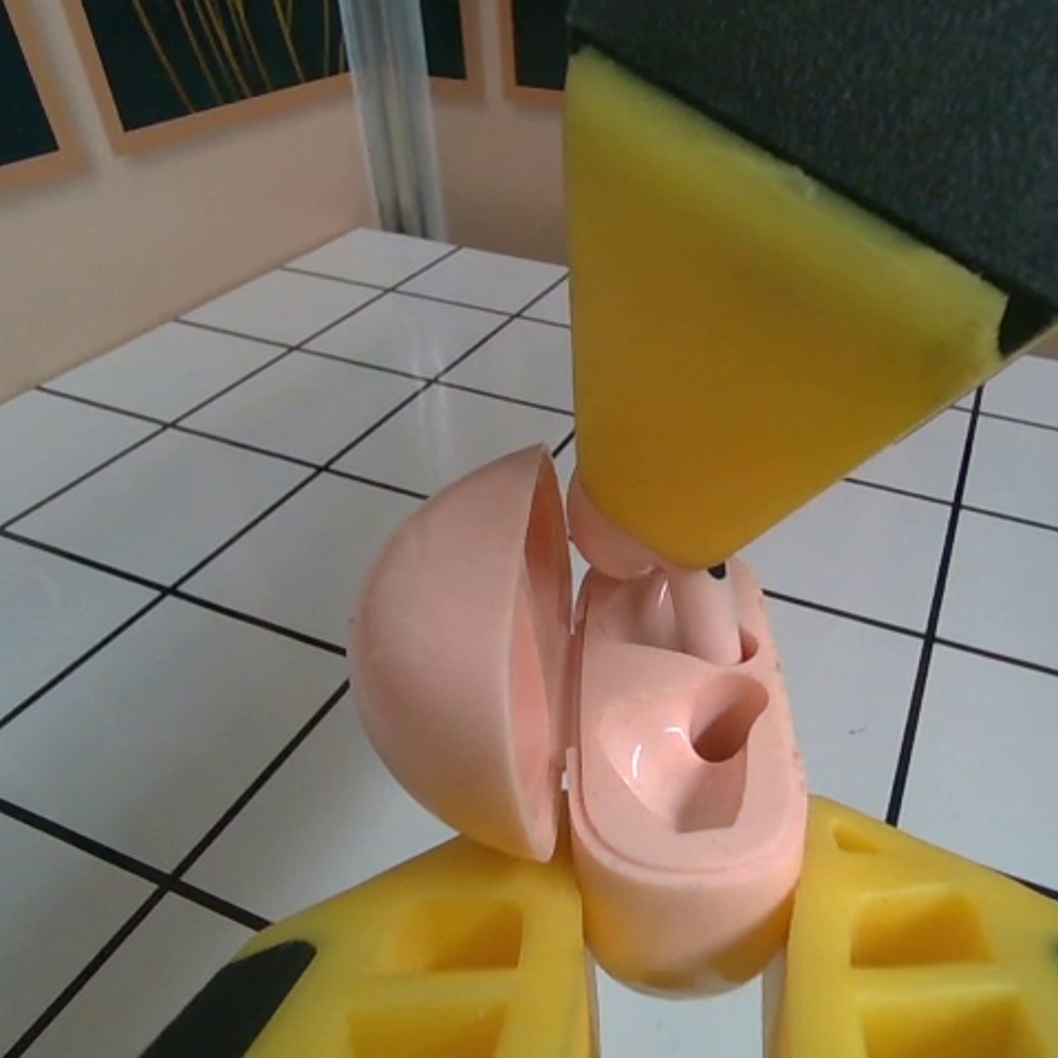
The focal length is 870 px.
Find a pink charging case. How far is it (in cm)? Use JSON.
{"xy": [490, 699], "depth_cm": 6.5}
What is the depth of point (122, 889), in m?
0.259
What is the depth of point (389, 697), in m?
0.067
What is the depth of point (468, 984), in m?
0.060
